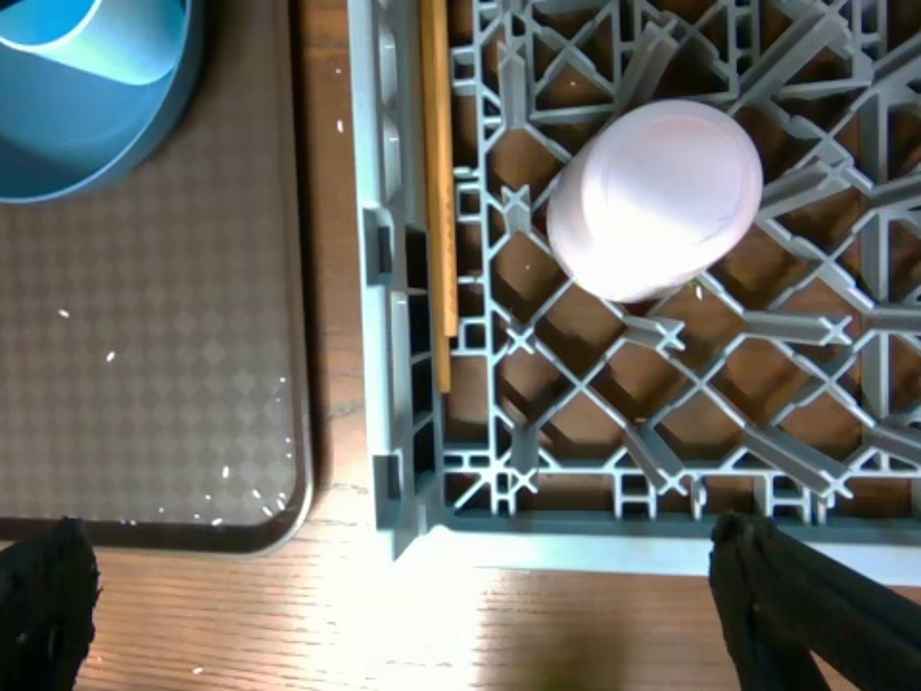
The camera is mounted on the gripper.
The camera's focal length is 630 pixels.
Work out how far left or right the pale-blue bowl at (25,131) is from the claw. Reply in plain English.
I need to move sideways to line up with the pale-blue bowl, and the move is 223 millimeters to the left.
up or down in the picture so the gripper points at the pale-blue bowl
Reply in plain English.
In the camera picture, the jaws need to travel toward the pale-blue bowl by going up.
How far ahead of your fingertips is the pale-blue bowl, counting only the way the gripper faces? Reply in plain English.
The pale-blue bowl lies ahead of the gripper tips, along the gripper axis, by 322 millimeters.
